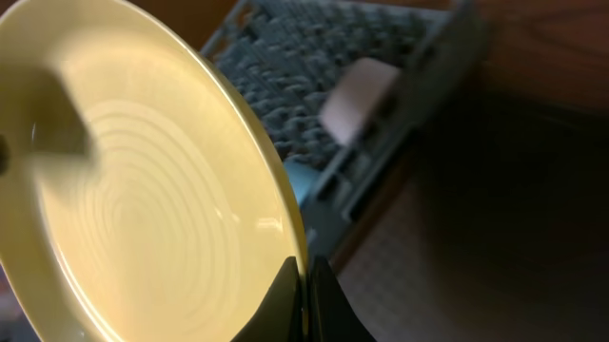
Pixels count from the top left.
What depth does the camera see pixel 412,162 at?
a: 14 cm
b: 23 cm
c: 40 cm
c
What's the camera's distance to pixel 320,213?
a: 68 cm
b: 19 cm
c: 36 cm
c
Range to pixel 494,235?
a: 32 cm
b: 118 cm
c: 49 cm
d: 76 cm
a
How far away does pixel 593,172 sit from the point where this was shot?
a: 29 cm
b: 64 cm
a
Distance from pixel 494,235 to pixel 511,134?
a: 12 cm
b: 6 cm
a
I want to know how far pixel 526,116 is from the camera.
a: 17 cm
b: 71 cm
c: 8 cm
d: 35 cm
d
